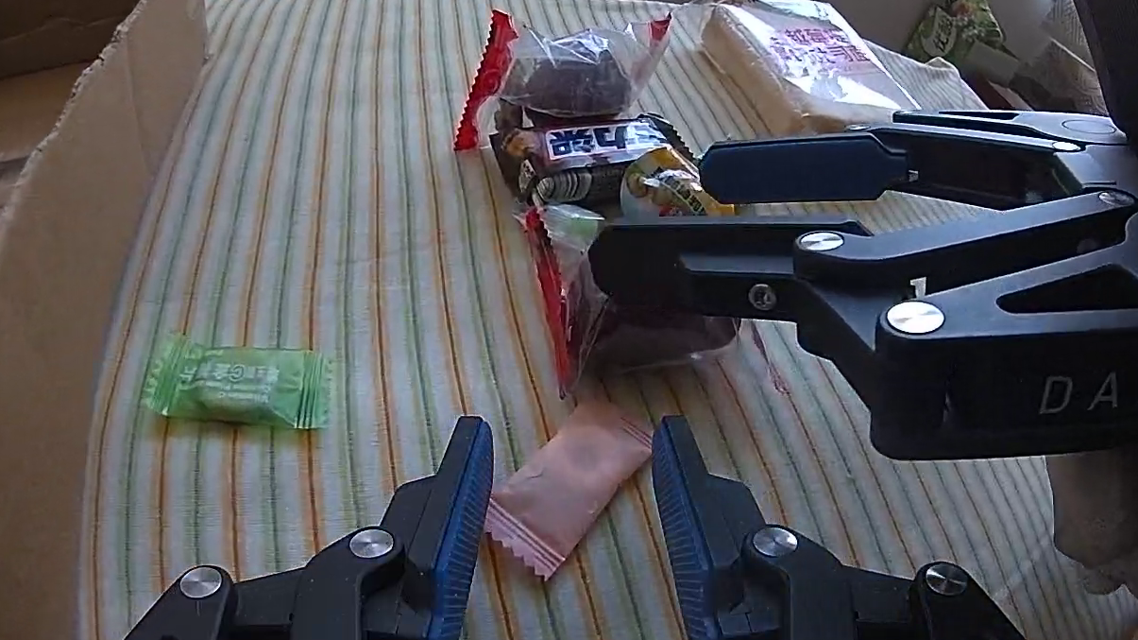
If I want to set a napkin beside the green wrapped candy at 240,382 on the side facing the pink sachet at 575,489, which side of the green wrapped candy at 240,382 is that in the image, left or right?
Right.
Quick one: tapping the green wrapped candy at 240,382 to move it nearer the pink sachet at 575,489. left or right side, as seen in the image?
Left.
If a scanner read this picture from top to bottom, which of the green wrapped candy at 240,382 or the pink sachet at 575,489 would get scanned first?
The green wrapped candy.
